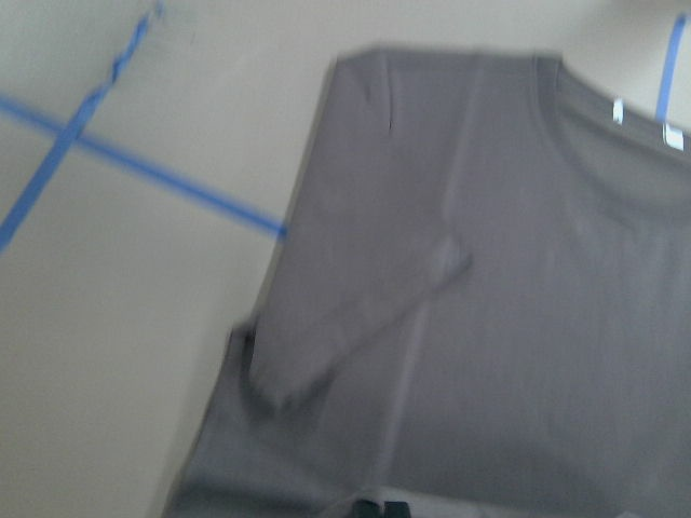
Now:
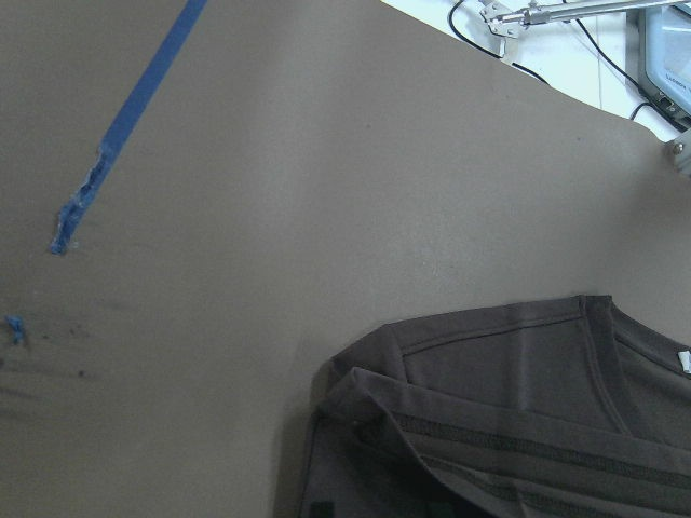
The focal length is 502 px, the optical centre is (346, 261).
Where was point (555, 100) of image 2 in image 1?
out of view
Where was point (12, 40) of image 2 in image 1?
out of view
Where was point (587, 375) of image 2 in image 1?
[527, 104]
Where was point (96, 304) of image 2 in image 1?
[202, 6]
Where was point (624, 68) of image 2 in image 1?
out of view
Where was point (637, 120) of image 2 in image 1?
out of view
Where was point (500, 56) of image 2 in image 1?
out of view
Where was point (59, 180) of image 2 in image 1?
out of view
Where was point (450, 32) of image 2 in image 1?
out of view
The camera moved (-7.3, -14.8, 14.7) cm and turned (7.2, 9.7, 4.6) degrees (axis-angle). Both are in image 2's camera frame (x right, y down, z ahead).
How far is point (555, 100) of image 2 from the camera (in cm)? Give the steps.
Match in image 1: out of view, so can't triangulate
Depth ≈ 38.4 cm
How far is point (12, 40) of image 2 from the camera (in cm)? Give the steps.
Match in image 1: out of view, so can't triangulate
Depth ≈ 24.9 cm
